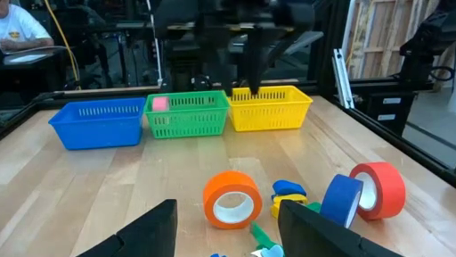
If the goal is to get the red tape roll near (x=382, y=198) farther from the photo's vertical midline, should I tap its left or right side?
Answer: left
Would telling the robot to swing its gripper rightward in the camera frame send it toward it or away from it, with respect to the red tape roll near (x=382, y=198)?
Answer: toward it
